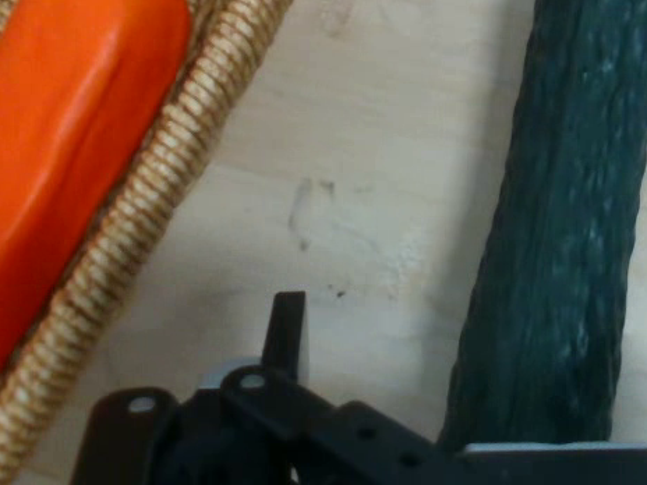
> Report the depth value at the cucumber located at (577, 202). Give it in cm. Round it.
20 centimeters.
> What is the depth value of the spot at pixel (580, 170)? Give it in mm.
198 millimeters.
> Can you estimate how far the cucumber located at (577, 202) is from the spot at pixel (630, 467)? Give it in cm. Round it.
9 centimeters.
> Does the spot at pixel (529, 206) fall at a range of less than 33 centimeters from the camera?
Yes.
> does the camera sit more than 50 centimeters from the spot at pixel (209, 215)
No.
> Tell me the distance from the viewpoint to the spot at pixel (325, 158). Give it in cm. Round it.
24 centimeters.
